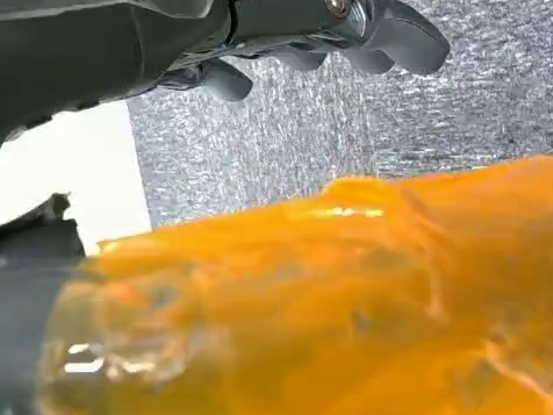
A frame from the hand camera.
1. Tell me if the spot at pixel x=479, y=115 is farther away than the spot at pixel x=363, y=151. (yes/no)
No
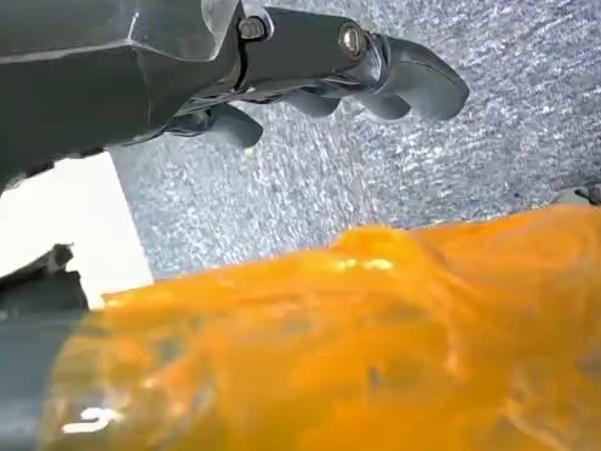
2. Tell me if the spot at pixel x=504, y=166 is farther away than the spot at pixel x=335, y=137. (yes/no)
No
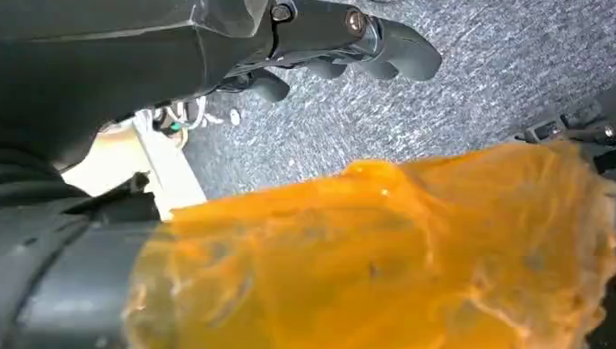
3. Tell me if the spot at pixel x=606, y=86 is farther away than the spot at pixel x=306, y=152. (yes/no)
No
